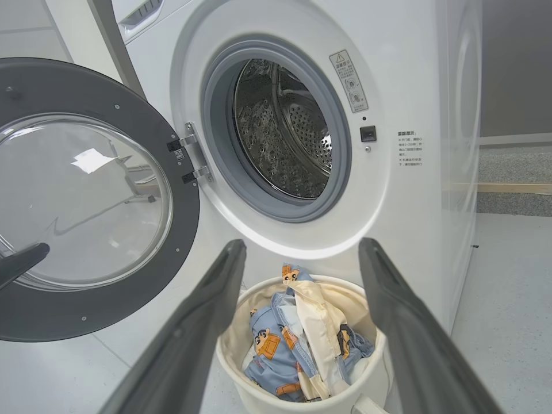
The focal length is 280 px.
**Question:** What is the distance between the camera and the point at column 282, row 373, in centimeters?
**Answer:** The point at column 282, row 373 sits about 44 cm away.

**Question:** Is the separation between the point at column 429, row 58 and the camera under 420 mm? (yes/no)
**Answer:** Yes

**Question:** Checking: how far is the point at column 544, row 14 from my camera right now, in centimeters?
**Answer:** Roughly 80 cm from the viewpoint.

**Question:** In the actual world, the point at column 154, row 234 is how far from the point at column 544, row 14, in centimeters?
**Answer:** 132 cm

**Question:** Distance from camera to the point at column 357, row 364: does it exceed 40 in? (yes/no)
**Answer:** No

